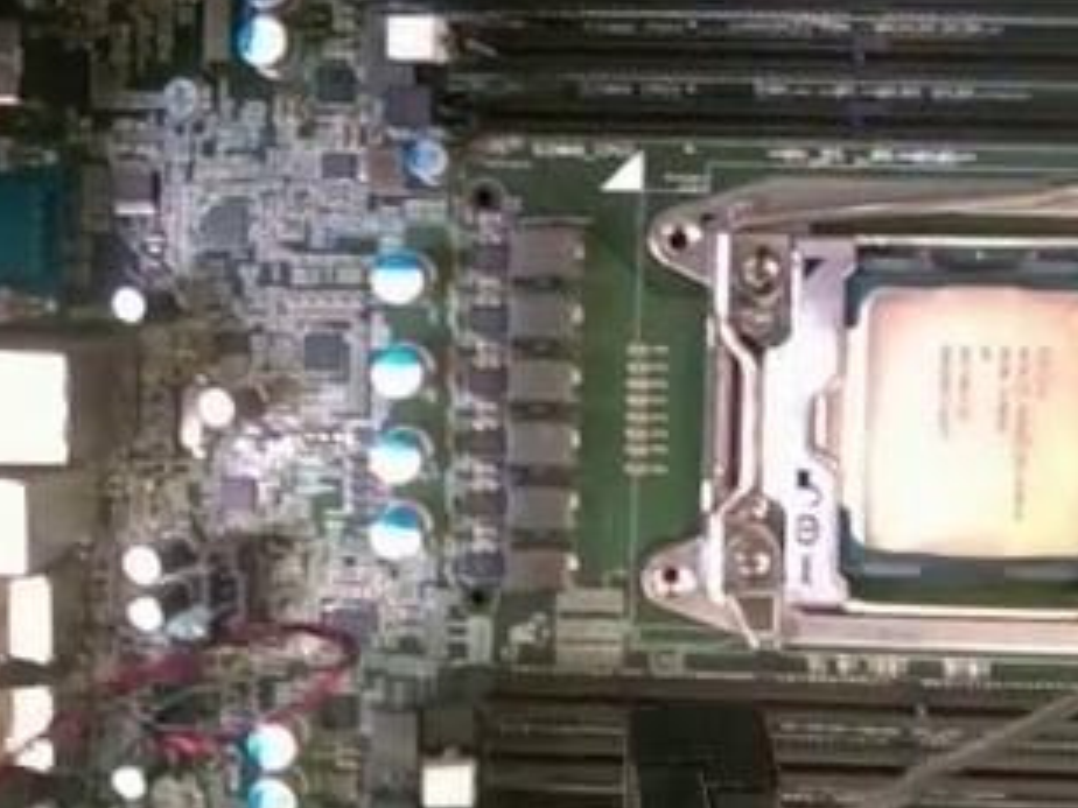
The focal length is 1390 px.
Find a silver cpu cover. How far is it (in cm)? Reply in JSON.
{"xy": [978, 379], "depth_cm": 21.4}
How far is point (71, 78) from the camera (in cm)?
22.1
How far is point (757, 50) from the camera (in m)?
0.219
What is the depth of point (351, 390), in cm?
22.7
